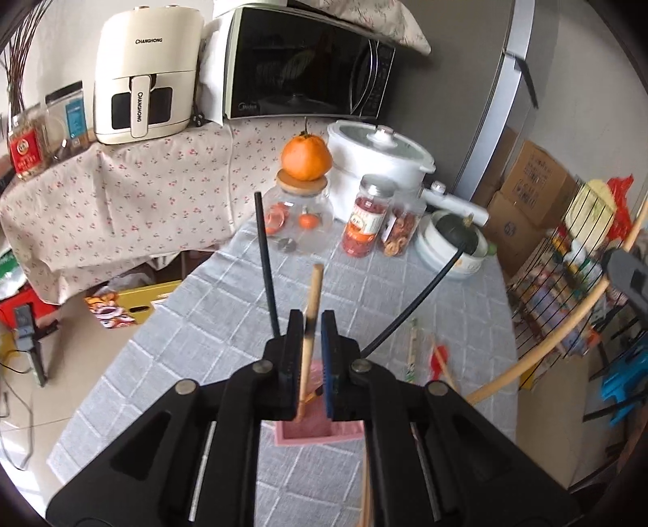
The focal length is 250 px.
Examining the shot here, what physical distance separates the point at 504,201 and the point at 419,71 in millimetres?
709

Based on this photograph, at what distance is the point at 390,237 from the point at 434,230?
3.62 inches

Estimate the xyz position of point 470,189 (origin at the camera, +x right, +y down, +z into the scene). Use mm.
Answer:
(495, -209, 653)

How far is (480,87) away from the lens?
484mm

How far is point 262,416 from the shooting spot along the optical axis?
0.210 feet

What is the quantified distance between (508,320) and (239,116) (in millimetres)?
711

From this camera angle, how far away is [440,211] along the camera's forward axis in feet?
1.60

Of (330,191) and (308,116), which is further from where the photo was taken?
(308,116)

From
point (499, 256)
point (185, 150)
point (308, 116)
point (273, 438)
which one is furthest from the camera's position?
point (499, 256)

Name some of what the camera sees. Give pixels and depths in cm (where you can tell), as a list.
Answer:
- pink holder (317, 434)
- white cooker (381, 158): 40.2 cm
- table (202, 349): 28.4 cm
- green squash (458, 239): 41.9 cm
- wire rack (567, 284)
- wooden utensil handle (311, 300)

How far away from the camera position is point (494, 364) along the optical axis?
32.8 centimetres

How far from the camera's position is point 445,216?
45.4cm

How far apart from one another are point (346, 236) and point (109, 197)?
0.50 meters

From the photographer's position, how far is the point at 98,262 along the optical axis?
405mm

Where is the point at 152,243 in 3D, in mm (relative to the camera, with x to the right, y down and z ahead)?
(-361, -28, 478)

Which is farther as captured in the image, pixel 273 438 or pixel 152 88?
pixel 152 88

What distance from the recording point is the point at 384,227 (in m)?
0.47

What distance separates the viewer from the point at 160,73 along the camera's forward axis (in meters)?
0.30
